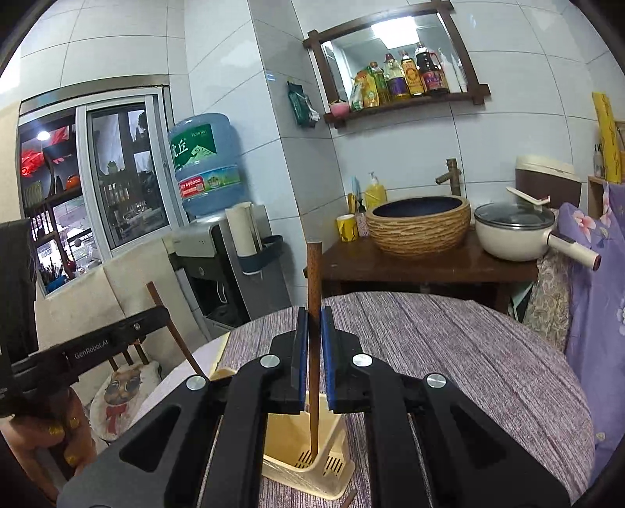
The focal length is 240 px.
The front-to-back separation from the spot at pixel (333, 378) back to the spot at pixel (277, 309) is 931 millimetres.
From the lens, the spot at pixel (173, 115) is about 870 millimetres away.
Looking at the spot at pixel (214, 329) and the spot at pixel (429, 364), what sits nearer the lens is the spot at pixel (429, 364).
